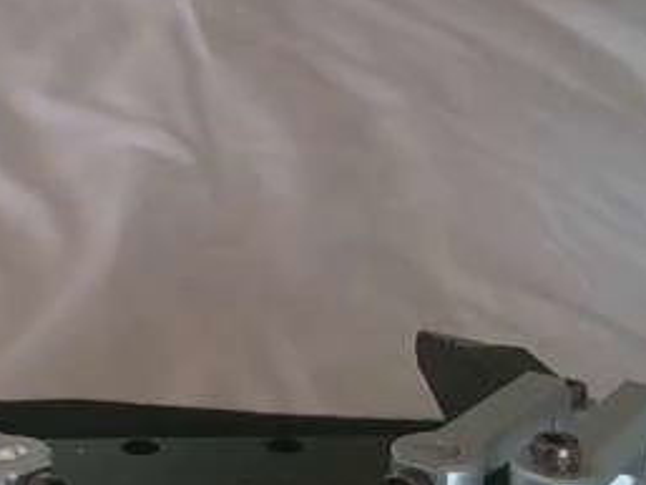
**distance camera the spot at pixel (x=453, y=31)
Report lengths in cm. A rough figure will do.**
Around 79 cm.

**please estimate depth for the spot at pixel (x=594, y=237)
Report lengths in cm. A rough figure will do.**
53 cm or so.

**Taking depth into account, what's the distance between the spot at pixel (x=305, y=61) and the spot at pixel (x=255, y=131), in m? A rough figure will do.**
About 0.14 m, straight-line.

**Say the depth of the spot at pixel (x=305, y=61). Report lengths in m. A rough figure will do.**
Its depth is about 0.62 m.

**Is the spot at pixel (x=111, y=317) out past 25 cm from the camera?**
Yes.

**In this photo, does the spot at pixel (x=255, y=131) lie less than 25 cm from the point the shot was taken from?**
No.

